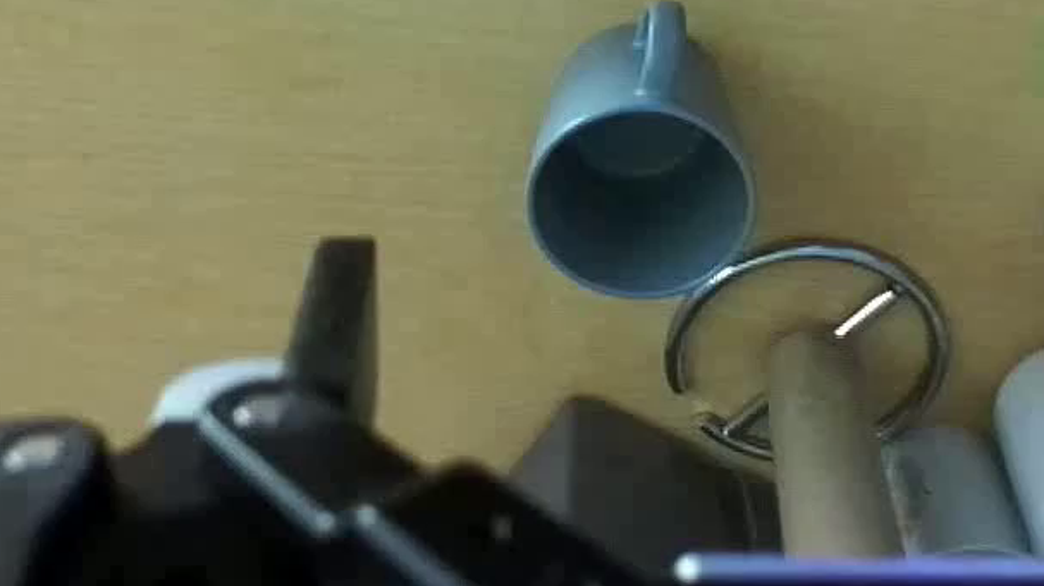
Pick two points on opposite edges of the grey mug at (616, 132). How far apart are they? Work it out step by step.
Real span ≈ 11.2 cm
Opposite edges: (584, 43), (676, 296)
Apparent span = √((676 − 584)² + (296 − 43)²) = 269 px
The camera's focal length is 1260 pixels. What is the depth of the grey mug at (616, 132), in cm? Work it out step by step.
Distance = focal length × real span / apparent span = 1260 × 11.2 / 269 = 52.5 cm
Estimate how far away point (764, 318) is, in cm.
60.8
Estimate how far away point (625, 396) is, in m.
0.64
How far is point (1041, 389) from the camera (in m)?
0.58
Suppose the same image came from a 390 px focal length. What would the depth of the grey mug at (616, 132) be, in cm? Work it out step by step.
Distance = focal length × real span / apparent span = 390 × 11.2 / 269 = 16.2 cm
